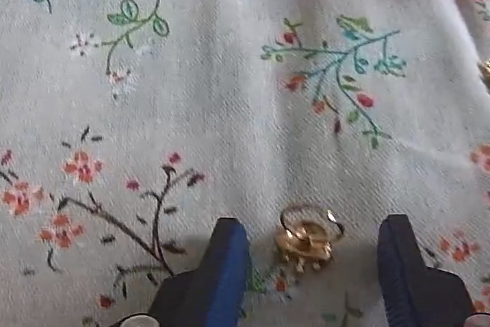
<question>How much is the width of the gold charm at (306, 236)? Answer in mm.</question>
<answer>14 millimeters.</answer>
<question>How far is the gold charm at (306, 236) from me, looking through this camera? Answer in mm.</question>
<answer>125 millimeters.</answer>
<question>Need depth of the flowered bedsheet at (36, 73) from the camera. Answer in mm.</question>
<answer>144 millimeters.</answer>
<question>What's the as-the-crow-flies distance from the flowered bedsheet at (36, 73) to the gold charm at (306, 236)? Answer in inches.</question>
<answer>3.9 inches.</answer>
